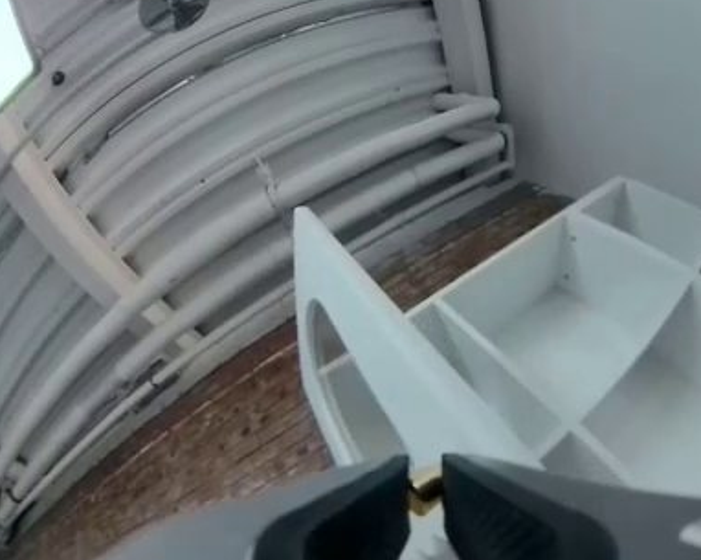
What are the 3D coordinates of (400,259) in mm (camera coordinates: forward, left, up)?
(1177, -213, 89)

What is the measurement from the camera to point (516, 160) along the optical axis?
1276mm

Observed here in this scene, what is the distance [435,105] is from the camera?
1326mm

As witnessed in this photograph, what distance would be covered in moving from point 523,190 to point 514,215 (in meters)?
0.27

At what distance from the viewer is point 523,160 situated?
123.1 cm

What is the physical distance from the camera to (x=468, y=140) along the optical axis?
4.000ft

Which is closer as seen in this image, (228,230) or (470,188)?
(228,230)

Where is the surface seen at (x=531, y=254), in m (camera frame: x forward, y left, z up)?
(0.560, -0.413, 0.071)

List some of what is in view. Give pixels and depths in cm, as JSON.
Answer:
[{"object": "small brass knob", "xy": [424, 487], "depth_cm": 9.3}]

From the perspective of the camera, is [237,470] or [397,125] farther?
[397,125]

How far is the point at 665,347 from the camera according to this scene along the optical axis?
0.36 metres

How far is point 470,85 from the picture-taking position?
1144 mm

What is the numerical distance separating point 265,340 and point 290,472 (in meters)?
0.59

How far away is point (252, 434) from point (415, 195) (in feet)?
3.64

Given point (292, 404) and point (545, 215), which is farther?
point (545, 215)

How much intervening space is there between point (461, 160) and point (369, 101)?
0.53 metres

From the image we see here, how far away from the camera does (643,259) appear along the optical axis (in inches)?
14.98

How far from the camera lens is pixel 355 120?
127.3 centimetres
